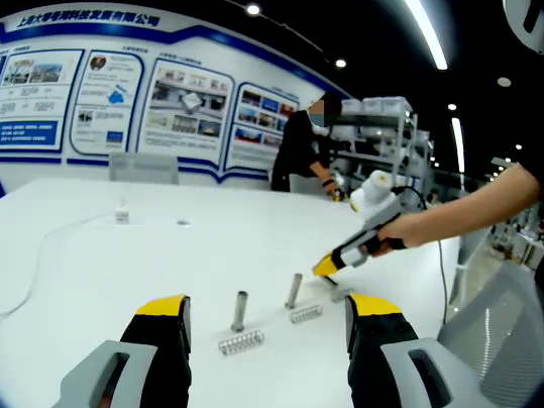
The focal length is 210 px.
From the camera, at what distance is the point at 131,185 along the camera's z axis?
85.1 centimetres

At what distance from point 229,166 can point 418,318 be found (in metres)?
2.39

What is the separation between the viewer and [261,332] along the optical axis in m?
0.23

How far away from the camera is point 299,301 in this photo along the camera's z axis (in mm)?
314

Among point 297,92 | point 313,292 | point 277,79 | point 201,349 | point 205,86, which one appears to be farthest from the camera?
point 297,92

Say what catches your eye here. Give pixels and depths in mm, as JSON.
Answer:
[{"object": "spring", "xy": [241, 341], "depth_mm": 210}]

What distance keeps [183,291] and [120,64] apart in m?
2.28

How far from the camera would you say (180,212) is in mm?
631

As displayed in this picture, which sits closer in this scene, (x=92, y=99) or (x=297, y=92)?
(x=92, y=99)

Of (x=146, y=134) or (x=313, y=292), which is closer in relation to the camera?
(x=313, y=292)

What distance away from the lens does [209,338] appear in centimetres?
20.4

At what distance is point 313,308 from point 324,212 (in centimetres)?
80.5

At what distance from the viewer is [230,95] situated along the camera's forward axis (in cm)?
219.4

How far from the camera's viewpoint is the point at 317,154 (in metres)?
1.60

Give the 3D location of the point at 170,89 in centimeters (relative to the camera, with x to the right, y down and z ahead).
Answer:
(-103.4, -116.4, 177.3)

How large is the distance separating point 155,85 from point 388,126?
9.404ft

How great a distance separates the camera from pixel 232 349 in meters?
0.20

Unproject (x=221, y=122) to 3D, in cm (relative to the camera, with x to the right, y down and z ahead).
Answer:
(-56.3, -91.1, 223.1)
